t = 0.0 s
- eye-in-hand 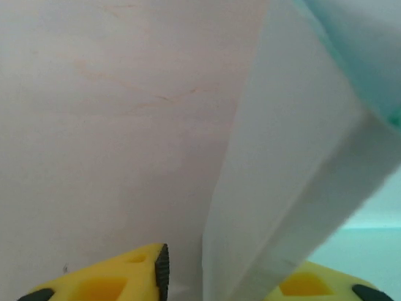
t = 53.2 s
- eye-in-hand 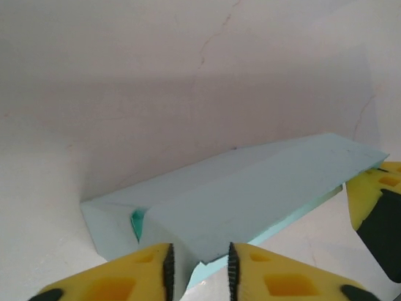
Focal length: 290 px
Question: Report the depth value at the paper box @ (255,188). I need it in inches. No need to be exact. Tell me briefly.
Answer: The camera depth at the paper box @ (255,188) is 5 inches.

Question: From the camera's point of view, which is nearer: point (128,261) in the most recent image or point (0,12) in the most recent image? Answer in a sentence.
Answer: Comparing how far point (128,261) in the most recent image and point (0,12) in the most recent image are from the camera, the nearer is point (128,261) in the most recent image.

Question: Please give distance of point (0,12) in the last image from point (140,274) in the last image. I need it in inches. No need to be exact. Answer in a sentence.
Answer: A string stretched from point (0,12) in the last image to point (140,274) in the last image would measure 8 inches.

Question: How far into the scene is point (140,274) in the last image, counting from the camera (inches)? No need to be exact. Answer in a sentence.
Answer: Point (140,274) in the last image lies at roughly 3 inches from the camera.

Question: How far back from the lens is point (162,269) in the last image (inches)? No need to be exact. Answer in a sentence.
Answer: Point (162,269) in the last image lies at roughly 3 inches from the camera.

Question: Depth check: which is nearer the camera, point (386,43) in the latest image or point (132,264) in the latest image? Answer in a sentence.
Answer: In the comparison between point (386,43) in the latest image and point (132,264) in the latest image, the closer to the camera is point (132,264) in the latest image.

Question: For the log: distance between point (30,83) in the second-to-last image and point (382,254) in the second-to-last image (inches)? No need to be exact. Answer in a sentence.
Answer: Taking depth into account, point (30,83) in the second-to-last image and point (382,254) in the second-to-last image are 7 inches apart.

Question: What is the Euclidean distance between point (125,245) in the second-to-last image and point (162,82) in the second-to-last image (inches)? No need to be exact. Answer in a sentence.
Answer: The distance of point (125,245) in the second-to-last image from point (162,82) in the second-to-last image is about 3 inches.

